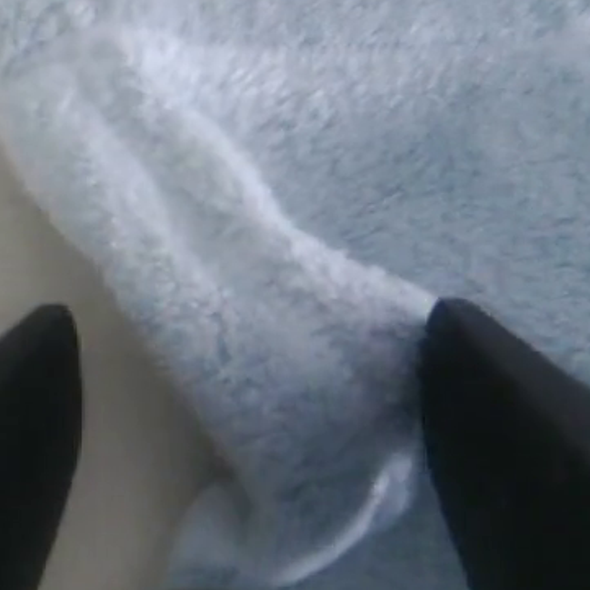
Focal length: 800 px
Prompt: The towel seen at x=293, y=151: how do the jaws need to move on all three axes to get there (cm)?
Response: Right by 0.6 cm, up by 2.6 cm, forward by 4.0 cm

